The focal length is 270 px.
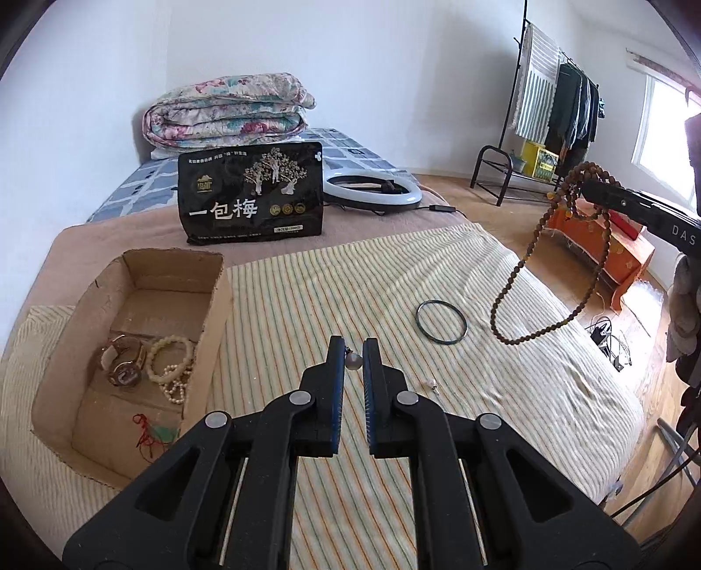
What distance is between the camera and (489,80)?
1.53m

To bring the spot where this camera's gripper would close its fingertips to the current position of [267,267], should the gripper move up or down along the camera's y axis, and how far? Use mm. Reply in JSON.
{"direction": "up", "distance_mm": 48}

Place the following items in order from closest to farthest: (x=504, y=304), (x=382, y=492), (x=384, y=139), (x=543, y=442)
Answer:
1. (x=382, y=492)
2. (x=543, y=442)
3. (x=504, y=304)
4. (x=384, y=139)

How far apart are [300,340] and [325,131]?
1405 mm

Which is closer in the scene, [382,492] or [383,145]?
[382,492]

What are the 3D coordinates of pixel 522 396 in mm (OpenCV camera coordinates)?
(193, 135, 238)

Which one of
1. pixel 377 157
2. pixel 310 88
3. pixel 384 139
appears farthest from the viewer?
pixel 384 139

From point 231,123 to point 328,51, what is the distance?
814 millimetres

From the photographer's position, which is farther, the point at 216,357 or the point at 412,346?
the point at 412,346

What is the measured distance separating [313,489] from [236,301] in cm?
22.5

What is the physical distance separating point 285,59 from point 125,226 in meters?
1.34

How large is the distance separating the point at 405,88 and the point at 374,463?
1931 mm

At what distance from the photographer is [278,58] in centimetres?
110.9

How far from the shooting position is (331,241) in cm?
43.8

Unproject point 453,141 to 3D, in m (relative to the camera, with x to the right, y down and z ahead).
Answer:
(0.801, -1.060, 1.835)

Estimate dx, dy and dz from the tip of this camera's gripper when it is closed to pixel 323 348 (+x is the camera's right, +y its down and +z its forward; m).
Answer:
(-0.028, 0.040, 0.141)

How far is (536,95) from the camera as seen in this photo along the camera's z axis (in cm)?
128.4

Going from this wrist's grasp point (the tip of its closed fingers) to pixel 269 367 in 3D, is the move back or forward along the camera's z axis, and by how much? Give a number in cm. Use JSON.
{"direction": "forward", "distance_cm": 11.4}

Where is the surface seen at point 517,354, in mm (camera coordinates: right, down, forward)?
(210, 98, 286)

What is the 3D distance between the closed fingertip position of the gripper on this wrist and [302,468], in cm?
13.3

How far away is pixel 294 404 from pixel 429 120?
6.763ft

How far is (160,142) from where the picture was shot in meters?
0.80

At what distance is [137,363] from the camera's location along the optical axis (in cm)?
19.5

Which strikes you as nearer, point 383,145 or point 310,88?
point 310,88

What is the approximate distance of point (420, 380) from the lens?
0.25 metres

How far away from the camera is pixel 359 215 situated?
51.9 cm

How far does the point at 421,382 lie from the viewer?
0.25m
